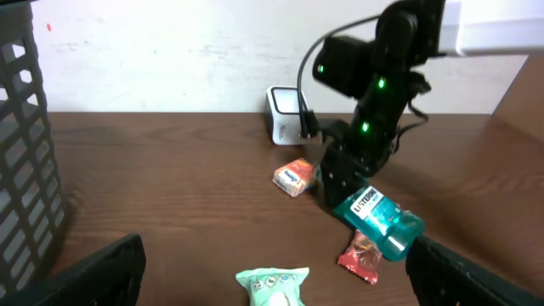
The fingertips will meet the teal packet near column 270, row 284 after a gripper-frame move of 0cm to the left, 19cm down and 14cm forward.
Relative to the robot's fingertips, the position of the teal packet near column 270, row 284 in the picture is lower.
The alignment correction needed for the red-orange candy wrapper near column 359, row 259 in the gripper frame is 11cm to the right and 21cm down.
